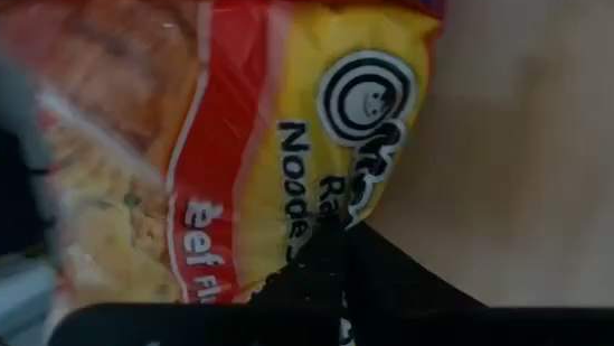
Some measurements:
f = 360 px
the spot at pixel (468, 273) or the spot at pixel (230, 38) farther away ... The spot at pixel (468, 273).
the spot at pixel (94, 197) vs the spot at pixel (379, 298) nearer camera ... The spot at pixel (379, 298).
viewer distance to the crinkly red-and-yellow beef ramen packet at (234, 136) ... 98 mm.
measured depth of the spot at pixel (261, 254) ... 109 mm.
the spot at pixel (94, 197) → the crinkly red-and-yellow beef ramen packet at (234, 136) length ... 54 mm.
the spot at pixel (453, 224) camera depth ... 108 mm.
